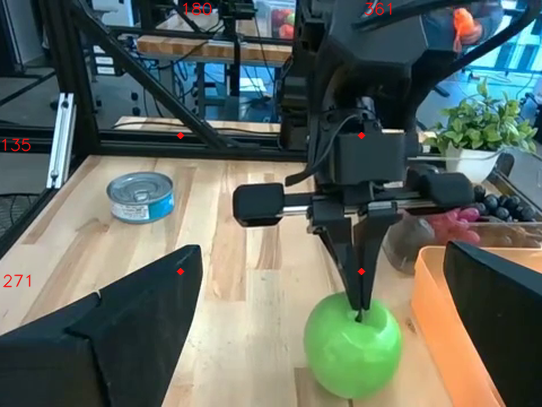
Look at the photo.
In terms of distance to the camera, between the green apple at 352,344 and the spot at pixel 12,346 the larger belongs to the green apple at 352,344.
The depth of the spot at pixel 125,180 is 52.7 cm.
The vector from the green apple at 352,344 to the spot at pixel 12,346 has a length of 26.9 cm.
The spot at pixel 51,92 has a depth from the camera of 337.9 cm.
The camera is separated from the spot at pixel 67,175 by 58.3 cm.
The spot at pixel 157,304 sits 8.0 cm from the camera.
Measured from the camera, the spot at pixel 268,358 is 33.8 cm away.
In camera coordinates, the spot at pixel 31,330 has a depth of 6.3 cm.
